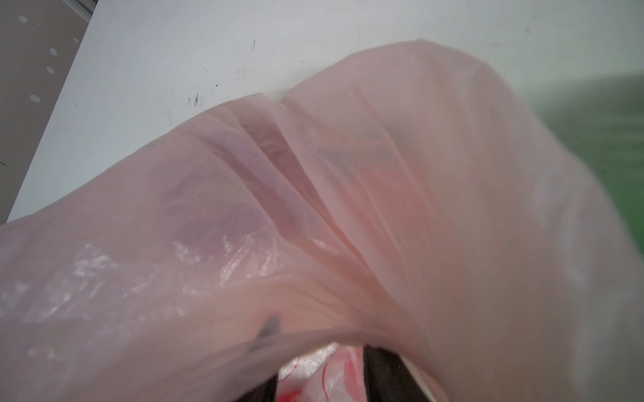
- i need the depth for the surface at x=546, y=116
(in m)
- Approximately 0.18m.
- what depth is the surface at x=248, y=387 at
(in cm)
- That's 6cm.
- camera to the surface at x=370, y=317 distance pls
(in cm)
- 16cm.
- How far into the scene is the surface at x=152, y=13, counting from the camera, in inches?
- That's 13in.
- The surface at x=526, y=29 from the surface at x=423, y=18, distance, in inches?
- It's about 3in.
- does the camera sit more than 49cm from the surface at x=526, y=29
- No
